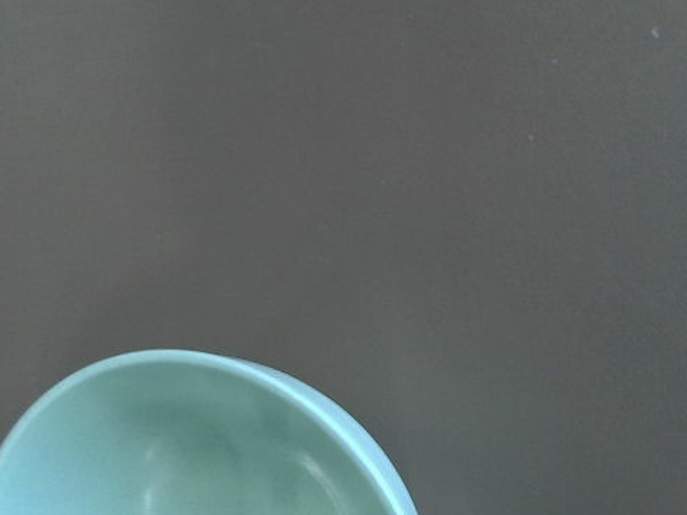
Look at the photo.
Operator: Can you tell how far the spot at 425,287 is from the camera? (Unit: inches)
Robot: 7.8 in
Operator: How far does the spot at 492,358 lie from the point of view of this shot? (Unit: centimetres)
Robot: 19.1 cm
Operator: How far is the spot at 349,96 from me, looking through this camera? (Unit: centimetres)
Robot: 20.8 cm
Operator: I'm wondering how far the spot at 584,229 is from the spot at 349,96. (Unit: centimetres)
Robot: 8.2 cm
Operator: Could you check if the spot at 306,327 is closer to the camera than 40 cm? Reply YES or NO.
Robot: YES
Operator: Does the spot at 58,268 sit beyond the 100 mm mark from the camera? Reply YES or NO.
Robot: YES
